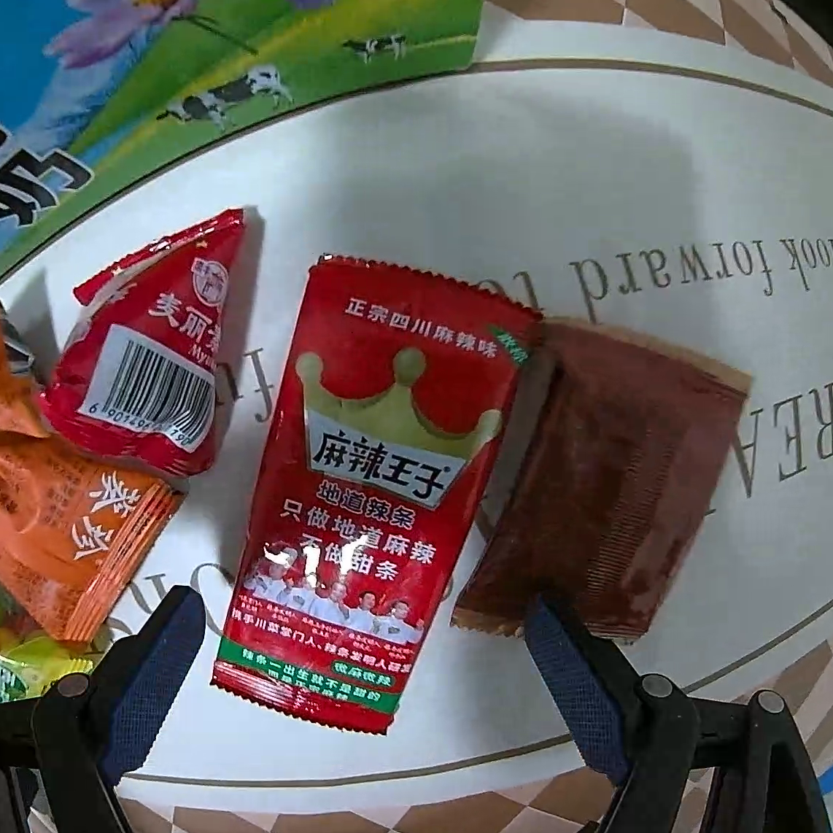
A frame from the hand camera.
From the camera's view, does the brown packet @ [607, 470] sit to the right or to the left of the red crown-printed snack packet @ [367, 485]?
Right
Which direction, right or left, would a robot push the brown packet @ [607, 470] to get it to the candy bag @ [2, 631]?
Left
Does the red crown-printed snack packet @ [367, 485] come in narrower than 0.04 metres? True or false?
False
